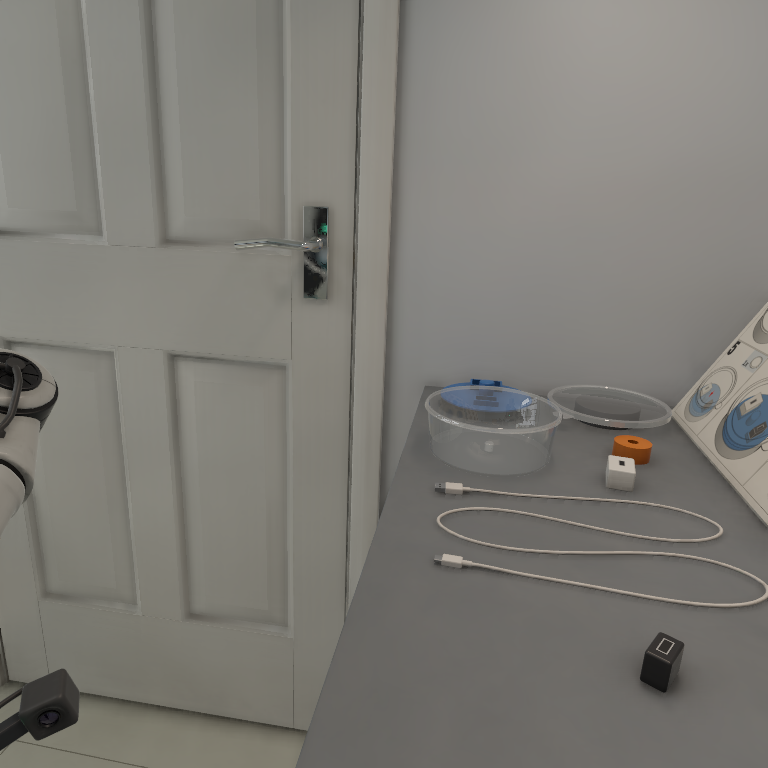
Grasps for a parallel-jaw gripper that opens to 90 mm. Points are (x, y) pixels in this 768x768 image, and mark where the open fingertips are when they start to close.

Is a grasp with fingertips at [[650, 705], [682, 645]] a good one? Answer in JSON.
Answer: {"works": true}

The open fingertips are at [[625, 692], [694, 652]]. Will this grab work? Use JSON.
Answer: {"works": true}

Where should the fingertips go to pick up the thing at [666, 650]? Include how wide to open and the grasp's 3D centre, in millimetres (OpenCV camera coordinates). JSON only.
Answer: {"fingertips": [[630, 654], [693, 686]], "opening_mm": 40, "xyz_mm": [182, 188, 399]}

